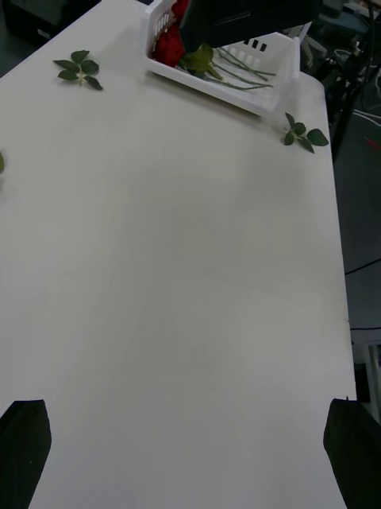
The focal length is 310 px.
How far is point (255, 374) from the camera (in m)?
0.413
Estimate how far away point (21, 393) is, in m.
0.329
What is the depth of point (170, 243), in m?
0.490
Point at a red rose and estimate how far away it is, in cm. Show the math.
Location: (170, 48)
Edges: (159, 39), (183, 54)
Span in the image = sqrt((183 - 159)^2 + (54 - 39)^2) = 28 px
Real span ≈ 6.5 cm
Distance = focal length * real span / span in the image = 310 * 6.5 / 28 = 72.0 cm
